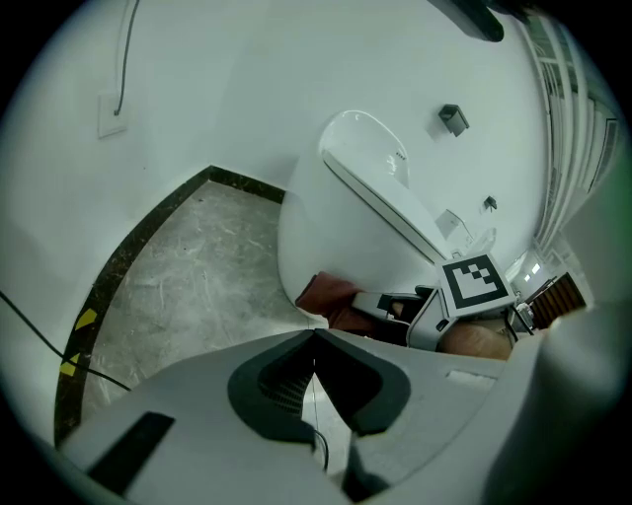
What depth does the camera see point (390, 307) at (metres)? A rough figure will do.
Around 0.16 meters.

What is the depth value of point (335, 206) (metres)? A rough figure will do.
Around 0.23 meters.

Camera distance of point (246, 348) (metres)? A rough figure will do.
Around 0.07 meters.

